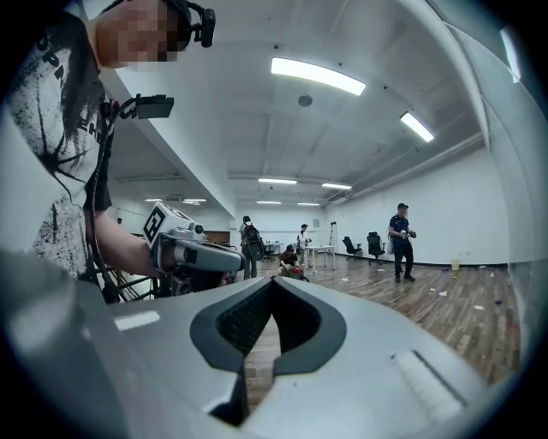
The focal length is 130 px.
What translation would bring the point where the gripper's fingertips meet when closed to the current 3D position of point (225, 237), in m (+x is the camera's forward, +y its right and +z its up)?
(5.879, -2.363, -0.985)

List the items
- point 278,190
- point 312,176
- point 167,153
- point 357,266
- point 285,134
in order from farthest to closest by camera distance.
point 278,190, point 312,176, point 357,266, point 285,134, point 167,153

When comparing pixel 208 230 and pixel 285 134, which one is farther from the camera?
pixel 208 230

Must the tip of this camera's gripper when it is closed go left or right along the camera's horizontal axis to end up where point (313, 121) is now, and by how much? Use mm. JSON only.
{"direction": "right", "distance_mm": 962}

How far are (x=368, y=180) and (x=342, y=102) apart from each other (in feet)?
10.984

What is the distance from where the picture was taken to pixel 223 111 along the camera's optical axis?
7.827ft

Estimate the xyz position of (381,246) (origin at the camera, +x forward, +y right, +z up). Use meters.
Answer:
(4.015, 4.011, -1.134)

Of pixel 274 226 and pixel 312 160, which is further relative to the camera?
pixel 274 226

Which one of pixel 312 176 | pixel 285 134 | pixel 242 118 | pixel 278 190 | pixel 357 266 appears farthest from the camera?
pixel 278 190

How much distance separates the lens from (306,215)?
680.1cm

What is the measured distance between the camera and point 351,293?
2007 mm

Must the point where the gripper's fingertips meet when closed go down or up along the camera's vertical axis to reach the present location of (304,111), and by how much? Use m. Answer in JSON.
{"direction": "up", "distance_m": 2.431}

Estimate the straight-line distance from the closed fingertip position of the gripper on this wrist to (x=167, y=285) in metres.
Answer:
0.214

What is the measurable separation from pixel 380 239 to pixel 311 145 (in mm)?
4224

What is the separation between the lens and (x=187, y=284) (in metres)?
0.179

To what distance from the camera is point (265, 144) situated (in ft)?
11.609

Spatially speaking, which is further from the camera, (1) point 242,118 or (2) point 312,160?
(2) point 312,160

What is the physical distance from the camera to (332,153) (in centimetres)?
380.8

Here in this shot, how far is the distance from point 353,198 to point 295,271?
486.4 cm

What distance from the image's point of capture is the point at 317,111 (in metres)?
2.399

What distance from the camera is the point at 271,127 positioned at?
115.43 inches

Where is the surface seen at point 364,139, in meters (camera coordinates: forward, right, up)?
(3.003, 2.599, 2.238)

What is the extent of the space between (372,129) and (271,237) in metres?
5.798

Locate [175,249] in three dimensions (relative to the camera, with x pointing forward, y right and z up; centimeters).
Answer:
(17.0, -15.5, -5.1)

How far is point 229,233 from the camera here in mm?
6078

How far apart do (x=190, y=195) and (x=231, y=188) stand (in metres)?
2.424

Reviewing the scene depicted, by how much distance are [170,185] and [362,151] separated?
760.5cm
